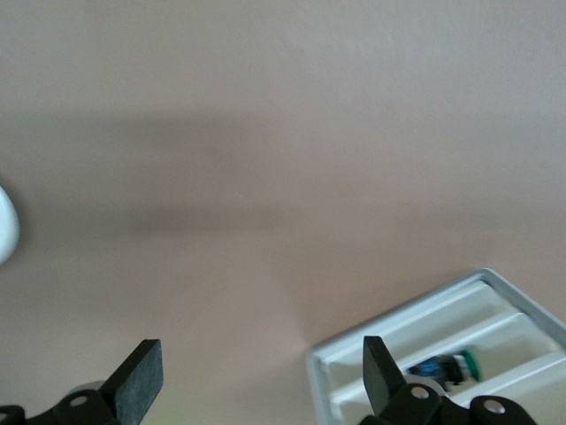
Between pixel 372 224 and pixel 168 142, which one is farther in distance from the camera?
pixel 372 224

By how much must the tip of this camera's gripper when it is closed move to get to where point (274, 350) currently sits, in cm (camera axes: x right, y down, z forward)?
(-0.6, 13.5, 34.0)

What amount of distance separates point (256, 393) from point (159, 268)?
259 mm

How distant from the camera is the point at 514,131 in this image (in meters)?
0.399

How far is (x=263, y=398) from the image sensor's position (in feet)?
1.775

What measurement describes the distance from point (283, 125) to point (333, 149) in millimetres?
64

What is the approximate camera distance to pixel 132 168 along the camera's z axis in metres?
0.385

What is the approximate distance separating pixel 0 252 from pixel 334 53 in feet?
1.476

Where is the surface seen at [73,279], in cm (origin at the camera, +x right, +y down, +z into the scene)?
(-27.1, 8.0, 43.4)

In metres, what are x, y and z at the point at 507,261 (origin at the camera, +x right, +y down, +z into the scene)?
(0.307, 0.063, 0.471)

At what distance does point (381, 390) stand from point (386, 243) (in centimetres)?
34.1

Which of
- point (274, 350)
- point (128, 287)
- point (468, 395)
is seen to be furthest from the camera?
point (274, 350)

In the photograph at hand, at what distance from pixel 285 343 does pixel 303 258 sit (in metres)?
0.144

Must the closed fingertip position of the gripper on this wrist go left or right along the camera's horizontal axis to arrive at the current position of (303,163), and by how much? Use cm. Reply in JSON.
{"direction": "right", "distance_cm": 3.1}

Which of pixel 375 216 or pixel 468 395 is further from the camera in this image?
pixel 375 216

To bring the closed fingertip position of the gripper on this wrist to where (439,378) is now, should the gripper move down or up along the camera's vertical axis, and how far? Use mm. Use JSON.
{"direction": "down", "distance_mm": 120}

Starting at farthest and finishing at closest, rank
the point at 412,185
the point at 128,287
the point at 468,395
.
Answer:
the point at 128,287, the point at 412,185, the point at 468,395

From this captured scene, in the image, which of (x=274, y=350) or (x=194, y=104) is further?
(x=274, y=350)

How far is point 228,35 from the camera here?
13.42 inches

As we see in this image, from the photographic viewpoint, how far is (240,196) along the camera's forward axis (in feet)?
1.337

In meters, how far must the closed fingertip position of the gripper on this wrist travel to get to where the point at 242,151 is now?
0.263

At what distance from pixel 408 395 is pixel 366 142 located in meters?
0.326

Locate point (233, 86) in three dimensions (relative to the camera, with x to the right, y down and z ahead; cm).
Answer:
(-5.5, -13.7, 36.0)

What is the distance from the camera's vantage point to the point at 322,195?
1.359ft

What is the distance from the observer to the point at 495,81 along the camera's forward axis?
376 millimetres

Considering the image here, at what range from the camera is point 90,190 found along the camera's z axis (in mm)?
391

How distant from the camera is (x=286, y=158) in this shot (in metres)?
0.394
